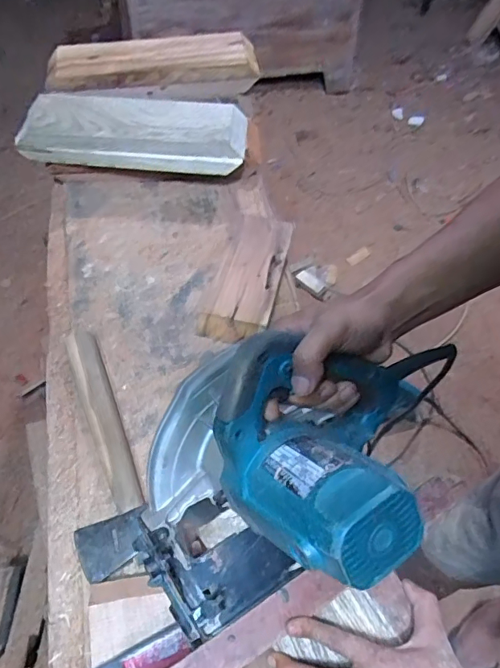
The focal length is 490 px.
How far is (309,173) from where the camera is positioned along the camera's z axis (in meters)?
2.402

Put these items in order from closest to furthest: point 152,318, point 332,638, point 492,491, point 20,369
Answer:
point 332,638 < point 492,491 < point 152,318 < point 20,369

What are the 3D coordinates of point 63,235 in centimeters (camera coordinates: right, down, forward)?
(-35.3, -17.5, 93.0)

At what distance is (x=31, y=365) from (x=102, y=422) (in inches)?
51.20

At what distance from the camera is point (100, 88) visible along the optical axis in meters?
0.984

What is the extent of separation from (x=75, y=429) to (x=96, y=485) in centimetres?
9.1

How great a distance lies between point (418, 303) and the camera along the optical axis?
44.0 centimetres

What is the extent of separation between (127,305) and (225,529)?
0.451 meters

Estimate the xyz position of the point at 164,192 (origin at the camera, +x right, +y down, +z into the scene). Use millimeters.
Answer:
(-167, -254, 962)

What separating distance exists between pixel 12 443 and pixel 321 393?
1405 millimetres

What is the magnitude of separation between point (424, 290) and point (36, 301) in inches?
73.51

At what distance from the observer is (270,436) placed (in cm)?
39.3

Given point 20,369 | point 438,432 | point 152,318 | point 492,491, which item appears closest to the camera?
point 492,491

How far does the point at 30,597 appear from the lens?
0.941m

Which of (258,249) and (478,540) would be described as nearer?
(478,540)

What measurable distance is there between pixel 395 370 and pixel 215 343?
36.6cm

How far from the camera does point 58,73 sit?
0.990 metres

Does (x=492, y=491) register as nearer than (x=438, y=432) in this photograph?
Yes

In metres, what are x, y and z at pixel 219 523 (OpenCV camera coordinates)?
(-0.032, 0.194, 0.475)

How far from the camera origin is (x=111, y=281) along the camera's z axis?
0.841m

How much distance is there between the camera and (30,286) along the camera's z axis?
2.053 meters

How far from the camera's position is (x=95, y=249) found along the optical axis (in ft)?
2.890

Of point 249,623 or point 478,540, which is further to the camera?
point 478,540
